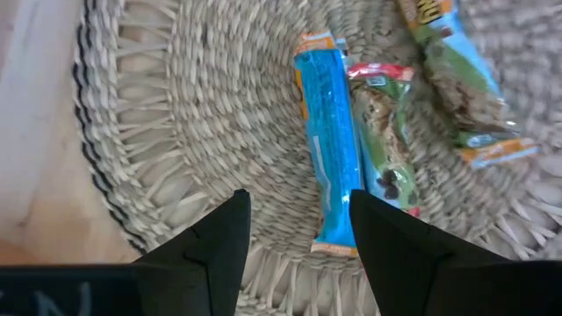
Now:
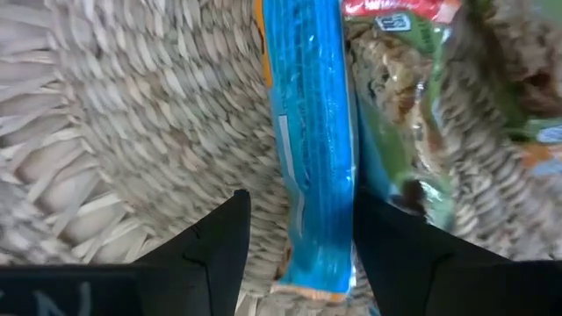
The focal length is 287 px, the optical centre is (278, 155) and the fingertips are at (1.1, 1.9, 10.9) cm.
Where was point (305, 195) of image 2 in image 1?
[331, 182]
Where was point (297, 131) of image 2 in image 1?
[324, 144]
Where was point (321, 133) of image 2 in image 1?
[339, 144]
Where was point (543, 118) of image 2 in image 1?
[467, 132]
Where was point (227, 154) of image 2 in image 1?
[277, 163]
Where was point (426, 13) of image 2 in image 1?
[395, 76]
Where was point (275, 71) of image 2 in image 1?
[309, 110]
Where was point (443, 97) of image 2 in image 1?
[411, 123]
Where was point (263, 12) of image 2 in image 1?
[302, 78]
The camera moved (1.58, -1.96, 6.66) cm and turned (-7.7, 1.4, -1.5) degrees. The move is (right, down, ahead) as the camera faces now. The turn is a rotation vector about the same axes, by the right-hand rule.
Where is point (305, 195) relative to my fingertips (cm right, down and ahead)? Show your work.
In image 1: (331, 182)
Lens distortion: small
Without the rotation = (331, 182) rotated by (7.7, -1.4, 1.5) degrees = (323, 145)
Shift in y = 145 − 195 = -50 px
Pixels from centre = 145 − 155 = -10 px
Depth = (focal length × move down − pixels from centre × move ahead) / shift = (287 × (-1.96) − (-10) × 6.66) / (-50) = (-562.52 − (-66.6)) / (-50) = -495.92 / (-50) = 9.9 cm
Right of the camera = (x − centre x) × depth / focal length = (305 − 278) × 9.9 / 287 = 0.9 cm
Down from the camera = (y − centre y) × depth / focal length = (195 − 155) × 9.9 / 287 = 1.4 cm
From the fingertips = (right, down, depth) − fingertips = (0.9, 1.4, 9.9) − (1.1, 1.9, 10.9) = (-0.2, -0.5, -1.0) cm
Between the fingers? yes
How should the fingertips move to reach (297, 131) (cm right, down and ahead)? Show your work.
In image 1: (324, 144)
Lens distortion: small
Without the rotation = (324, 144) rotated by (7.7, -1.4, 1.5) degrees = (318, 106)
Shift in y = 106 − 131 = -25 px
Pixels from centre = 106 − 155 = -49 px
Depth = (focal length × move down − pixels from centre × move ahead) / shift = (287 × (-1.96) − (-49) × 6.66) / (-25) = (-562.52 − (-326.34)) / (-25) = -236.18 / (-25) = 9.4 cm
Right of the camera = (x − centre x) × depth / focal length = (297 − 278) × 9.4 / 287 = 0.6 cm
Down from the camera = (y − centre y) × depth / focal length = (131 − 155) × 9.4 / 287 = -0.8 cm
From the fingertips = (right, down, depth) − fingertips = (0.6, -0.8, 9.4) − (1.1, 1.9, 10.9) = (-0.5, -2.7, -1.5) cm
Between the fingers? no
